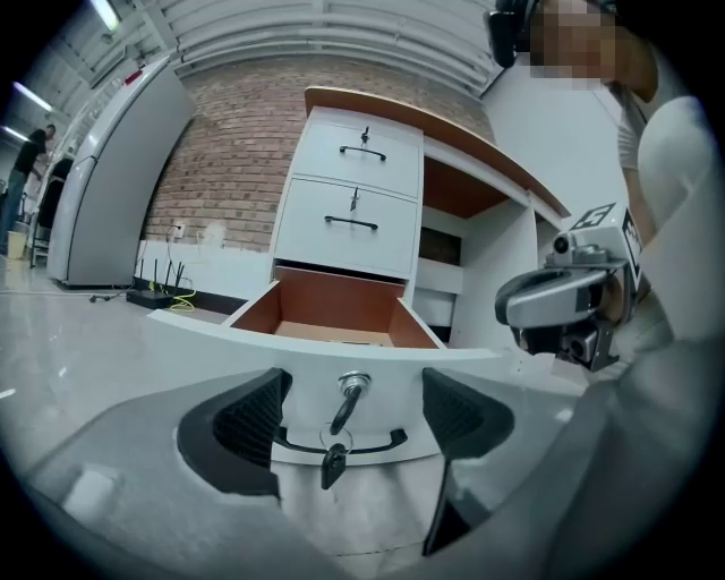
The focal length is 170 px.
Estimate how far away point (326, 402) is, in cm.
9.3
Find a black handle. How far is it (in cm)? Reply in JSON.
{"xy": [329, 218], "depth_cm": 34.1}
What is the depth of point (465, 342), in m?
0.780
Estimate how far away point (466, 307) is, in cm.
81.1
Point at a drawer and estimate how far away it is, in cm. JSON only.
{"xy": [381, 246], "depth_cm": 36.8}
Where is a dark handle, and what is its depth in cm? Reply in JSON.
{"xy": [343, 147], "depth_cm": 34.4}
